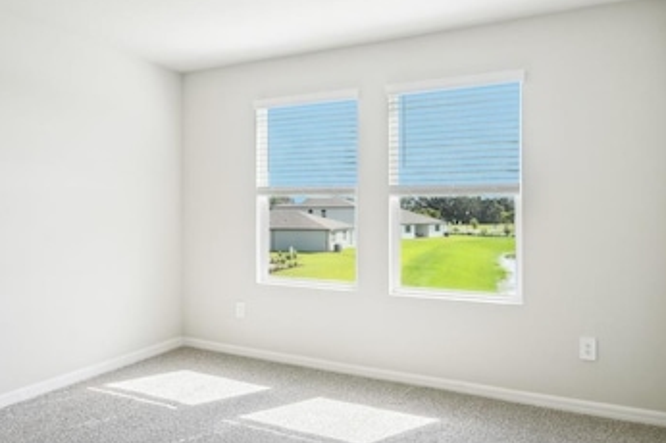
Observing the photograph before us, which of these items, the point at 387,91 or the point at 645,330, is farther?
the point at 387,91

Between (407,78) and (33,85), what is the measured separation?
2428mm

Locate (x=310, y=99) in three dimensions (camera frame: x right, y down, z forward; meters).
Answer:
(-0.17, -0.92, 3.97)

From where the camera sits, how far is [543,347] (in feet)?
10.9

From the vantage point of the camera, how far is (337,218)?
4.04 meters

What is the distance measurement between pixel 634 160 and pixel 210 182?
2988 mm

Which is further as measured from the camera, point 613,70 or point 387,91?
point 387,91

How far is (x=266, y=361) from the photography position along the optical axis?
4.14 meters

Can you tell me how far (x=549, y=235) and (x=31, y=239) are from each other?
3205 mm

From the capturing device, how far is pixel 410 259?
3777mm

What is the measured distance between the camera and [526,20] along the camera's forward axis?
10.9 feet

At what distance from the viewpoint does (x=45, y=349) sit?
11.0 feet

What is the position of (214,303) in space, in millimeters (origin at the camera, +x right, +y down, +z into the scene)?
(-990, 673, 4392)

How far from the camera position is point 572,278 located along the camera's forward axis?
10.7ft

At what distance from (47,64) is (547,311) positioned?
3495 millimetres

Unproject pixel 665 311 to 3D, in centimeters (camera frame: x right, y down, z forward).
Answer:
(182, 49, 307)

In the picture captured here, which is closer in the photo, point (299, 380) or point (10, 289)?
point (10, 289)

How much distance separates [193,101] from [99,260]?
1.55 meters

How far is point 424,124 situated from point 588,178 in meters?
1.05

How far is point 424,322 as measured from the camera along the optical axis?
365 centimetres

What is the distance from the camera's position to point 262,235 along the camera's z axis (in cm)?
425
